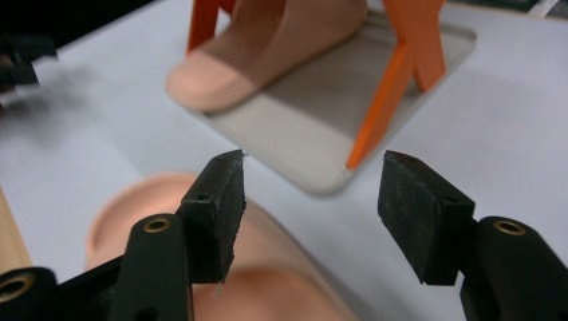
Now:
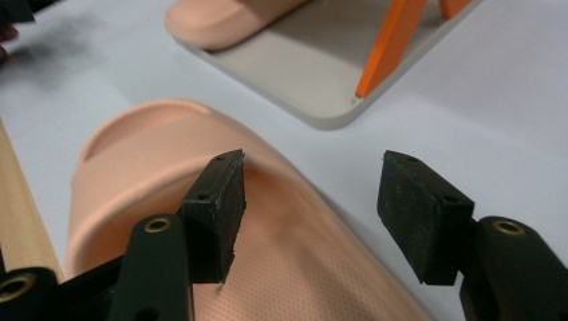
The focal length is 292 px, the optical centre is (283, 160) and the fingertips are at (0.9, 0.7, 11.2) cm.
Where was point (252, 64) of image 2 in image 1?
[248, 129]
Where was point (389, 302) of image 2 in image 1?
out of view
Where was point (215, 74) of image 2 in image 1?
[213, 136]
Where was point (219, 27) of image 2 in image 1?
[216, 93]
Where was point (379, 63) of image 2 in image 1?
[370, 132]
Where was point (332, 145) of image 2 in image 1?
[326, 213]
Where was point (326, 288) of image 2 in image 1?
out of view
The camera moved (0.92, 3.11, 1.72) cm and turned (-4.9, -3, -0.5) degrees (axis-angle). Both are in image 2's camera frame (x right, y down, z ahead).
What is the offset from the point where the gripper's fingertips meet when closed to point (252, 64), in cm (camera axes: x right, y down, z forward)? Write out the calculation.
In image 1: (248, 129)
Lens distortion: small
Without the rotation = (248, 129) rotated by (4.9, 3, 0.5) degrees = (263, 103)
Parallax in y = 103 - 64 = 39 px
Pixels from centre = 103 - 160 = -57 px
Depth = (focal length * move down - pixels from centre * move ahead) / parallax = (292 * 3.11 - (-57) * 1.72) / 39 = (908.12 - (-98.04)) / 39 = 1006.16 / 39 = 25.8 cm
Right of the camera = (x - centre x) * depth / focal length = (252 - 283) * 25.8 / 292 = -2.7 cm
Down from the camera = (y - centre y) * depth / focal length = (64 - 160) * 25.8 / 292 = -8.5 cm
From the fingertips = (right, down, depth) - fingertips = (-2.7, -8.5, 25.8) - (0.9, 0.7, 11.2) = (-3.6, -9.2, 14.6) cm
Is that point where the fingertips would close? no
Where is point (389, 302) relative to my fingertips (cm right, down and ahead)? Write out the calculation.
In image 1: out of view, so can't triangulate
Depth ~ 13.2 cm
Right of the camera = (x - centre x) * depth / focal length = (389 - 283) * 13.2 / 292 = 4.8 cm
Down from the camera = (y - centre y) * depth / focal length = (302 - 160) * 13.2 / 292 = 6.4 cm
From the fingertips = (right, down, depth) - fingertips = (4.8, 6.4, 13.2) - (0.9, 0.7, 11.2) = (3.9, 5.7, 2.0) cm
Is that point where the fingertips would close? no
